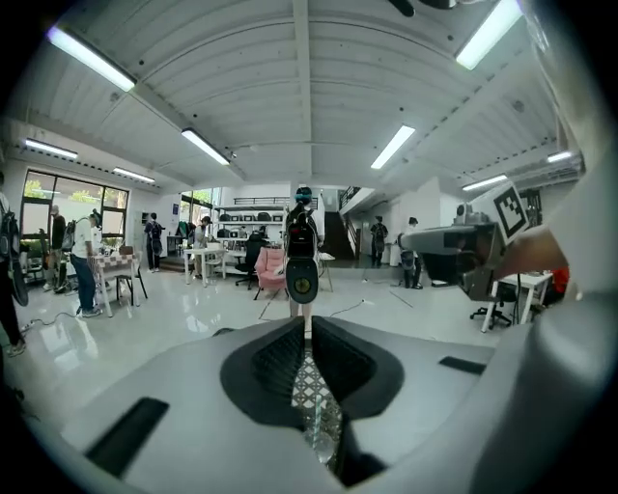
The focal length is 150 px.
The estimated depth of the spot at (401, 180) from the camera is 145.0 in.
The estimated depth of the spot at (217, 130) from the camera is 74.6 in.
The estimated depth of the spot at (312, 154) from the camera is 113.5 in.
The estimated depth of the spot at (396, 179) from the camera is 145.4 in.
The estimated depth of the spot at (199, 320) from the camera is 60.8 in.
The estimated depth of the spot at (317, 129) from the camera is 81.6 in.
